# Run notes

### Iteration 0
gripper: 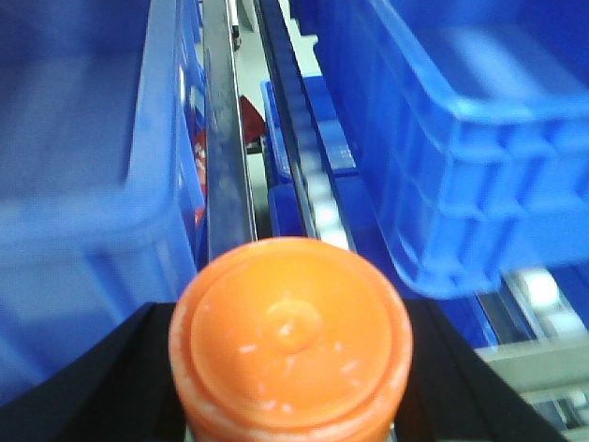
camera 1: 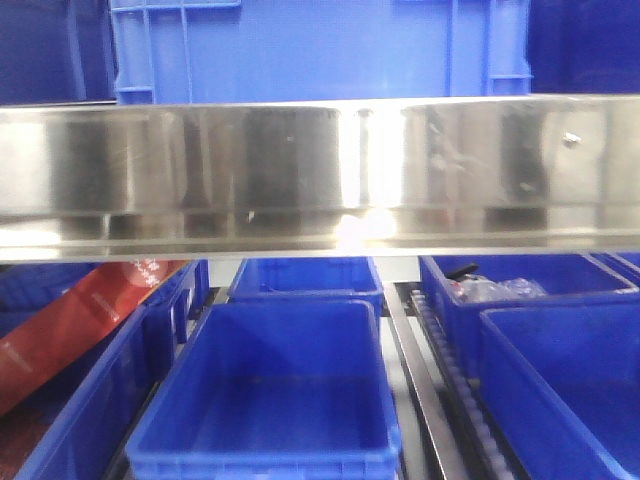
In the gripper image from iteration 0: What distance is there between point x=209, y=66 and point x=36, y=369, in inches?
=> 14.2 inches

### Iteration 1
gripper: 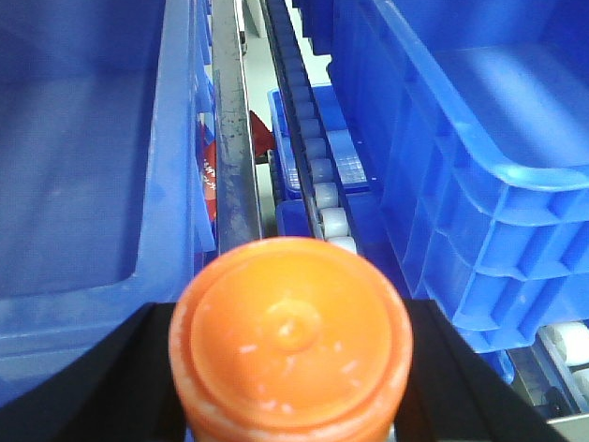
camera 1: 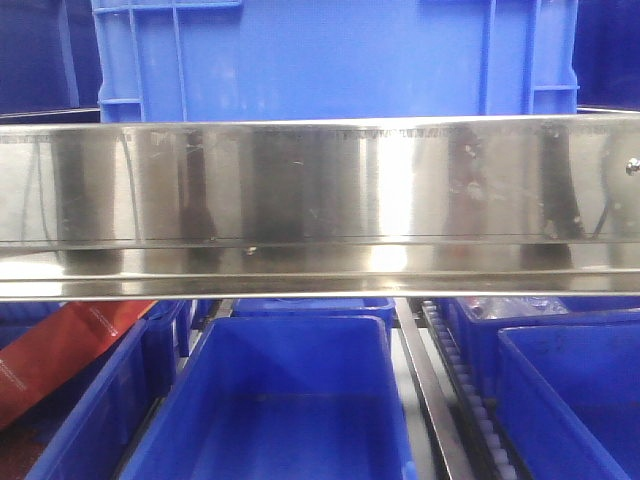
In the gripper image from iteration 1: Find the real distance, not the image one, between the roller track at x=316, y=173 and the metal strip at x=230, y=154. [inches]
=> 3.3 inches
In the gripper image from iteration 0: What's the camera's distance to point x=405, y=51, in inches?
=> 11.2 inches
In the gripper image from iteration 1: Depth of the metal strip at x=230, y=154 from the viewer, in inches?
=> 16.8 inches
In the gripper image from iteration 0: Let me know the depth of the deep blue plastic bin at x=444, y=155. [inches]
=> 10.7 inches
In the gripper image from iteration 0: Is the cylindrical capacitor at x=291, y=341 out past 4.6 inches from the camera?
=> no
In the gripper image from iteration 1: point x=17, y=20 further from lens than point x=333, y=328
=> yes
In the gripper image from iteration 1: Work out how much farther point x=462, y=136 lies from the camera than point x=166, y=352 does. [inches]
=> 5.7 inches
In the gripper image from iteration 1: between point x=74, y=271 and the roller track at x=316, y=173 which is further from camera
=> the roller track at x=316, y=173
